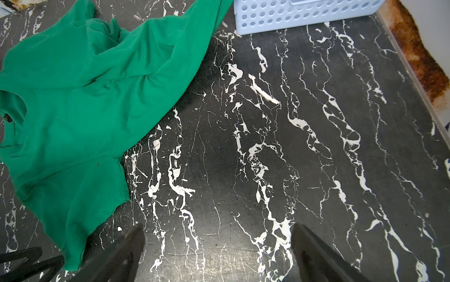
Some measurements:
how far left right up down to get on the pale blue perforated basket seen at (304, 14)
right by 0.143 m / up by 0.150 m
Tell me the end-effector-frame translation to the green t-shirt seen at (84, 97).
left by 0.259 m / up by 0.026 m / forward by 0.242 m
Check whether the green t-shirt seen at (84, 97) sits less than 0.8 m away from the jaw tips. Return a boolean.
true
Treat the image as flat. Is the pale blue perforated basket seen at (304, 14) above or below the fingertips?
above
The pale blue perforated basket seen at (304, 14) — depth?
about 0.266 m
